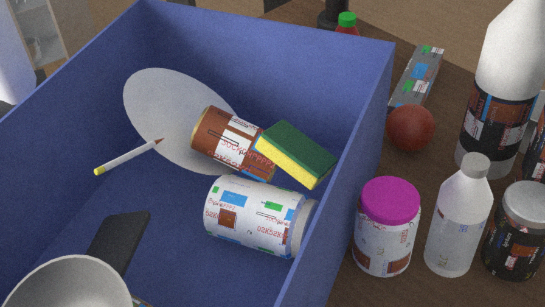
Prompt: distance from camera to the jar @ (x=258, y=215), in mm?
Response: 711 mm, roughly.

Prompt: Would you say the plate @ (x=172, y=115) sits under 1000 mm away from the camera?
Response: Yes

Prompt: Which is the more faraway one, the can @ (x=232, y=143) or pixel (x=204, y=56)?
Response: The farther one is pixel (x=204, y=56).

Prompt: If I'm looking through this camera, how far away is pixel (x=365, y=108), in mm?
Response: Looks like 644 mm.

